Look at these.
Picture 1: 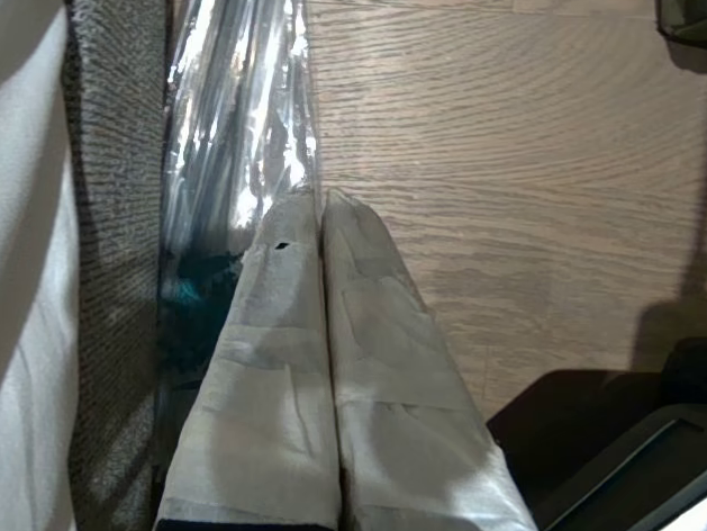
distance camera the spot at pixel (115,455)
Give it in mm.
331 mm
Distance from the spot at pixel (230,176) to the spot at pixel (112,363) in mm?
223 mm
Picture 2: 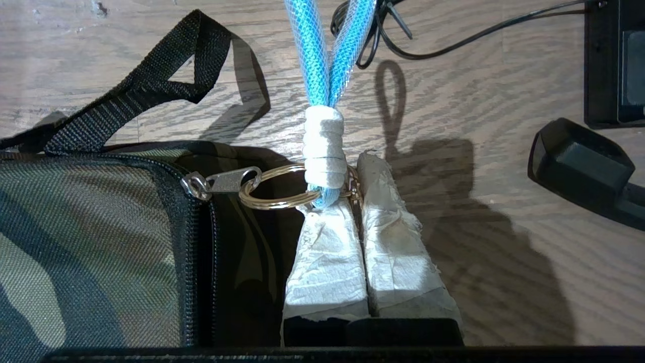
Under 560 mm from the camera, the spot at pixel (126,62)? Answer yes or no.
yes
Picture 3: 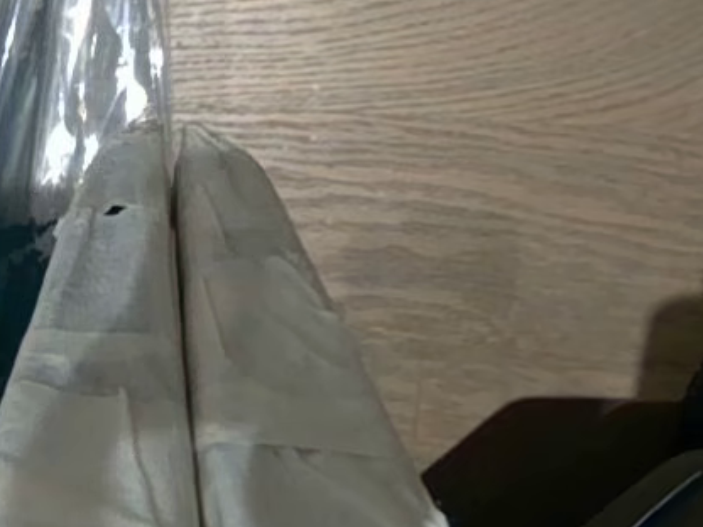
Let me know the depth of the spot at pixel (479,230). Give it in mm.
613 mm
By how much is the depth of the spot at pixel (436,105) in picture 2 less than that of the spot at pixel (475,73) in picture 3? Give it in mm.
327 mm
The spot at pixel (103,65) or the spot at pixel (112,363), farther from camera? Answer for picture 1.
the spot at pixel (112,363)
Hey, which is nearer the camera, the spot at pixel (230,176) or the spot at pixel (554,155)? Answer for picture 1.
the spot at pixel (230,176)
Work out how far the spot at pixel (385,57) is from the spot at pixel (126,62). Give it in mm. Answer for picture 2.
236 mm
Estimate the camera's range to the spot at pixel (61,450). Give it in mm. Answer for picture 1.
225 mm
